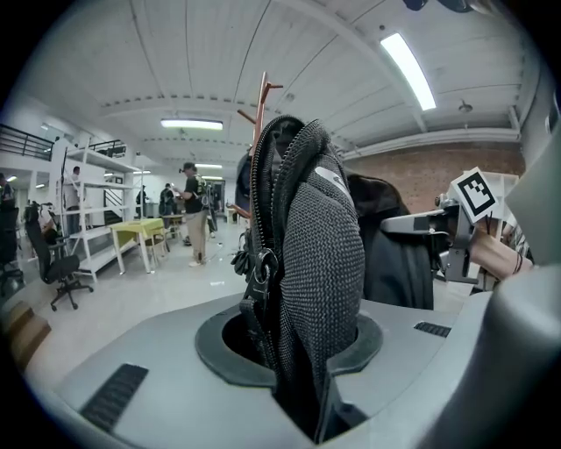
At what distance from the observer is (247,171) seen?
51.3 cm

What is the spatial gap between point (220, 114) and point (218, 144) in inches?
67.41

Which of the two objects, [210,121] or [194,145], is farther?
[194,145]

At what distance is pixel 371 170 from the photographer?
302.6cm

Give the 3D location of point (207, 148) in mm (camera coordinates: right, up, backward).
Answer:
(-2547, 2608, -3855)

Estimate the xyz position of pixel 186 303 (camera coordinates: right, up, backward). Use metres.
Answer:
(-1.080, -0.908, -1.181)

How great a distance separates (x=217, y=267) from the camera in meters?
2.073

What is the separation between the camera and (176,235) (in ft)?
11.292

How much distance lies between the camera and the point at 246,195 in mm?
538

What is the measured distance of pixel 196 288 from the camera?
1.486 m

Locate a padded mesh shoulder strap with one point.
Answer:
(316, 263)

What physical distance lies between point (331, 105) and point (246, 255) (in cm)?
279.1

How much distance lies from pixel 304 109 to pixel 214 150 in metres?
3.465

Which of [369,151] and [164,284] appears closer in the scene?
[164,284]

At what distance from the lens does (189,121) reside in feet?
5.780

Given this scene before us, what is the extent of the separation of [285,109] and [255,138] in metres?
2.441

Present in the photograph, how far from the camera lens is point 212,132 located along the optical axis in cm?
289.9
